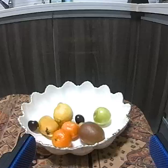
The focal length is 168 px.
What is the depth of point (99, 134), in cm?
35.8
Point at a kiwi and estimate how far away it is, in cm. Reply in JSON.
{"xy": [91, 133], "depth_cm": 35.8}
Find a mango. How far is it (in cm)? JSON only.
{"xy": [48, 125], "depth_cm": 39.0}
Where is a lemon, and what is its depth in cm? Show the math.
Position in the image: (63, 113)
Endpoints: (53, 118), (71, 108)
Size in the image = sqrt((71 - 53)**2 + (118 - 108)**2) = 21 px
Actual size ~ 5.2 cm
Depth = focal length * actual size / size in the image = 168 * 5.2 / 21 = 41.6 cm
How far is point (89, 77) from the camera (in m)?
0.924
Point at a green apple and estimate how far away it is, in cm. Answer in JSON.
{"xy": [102, 116], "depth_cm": 42.5}
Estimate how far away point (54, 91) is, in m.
0.521
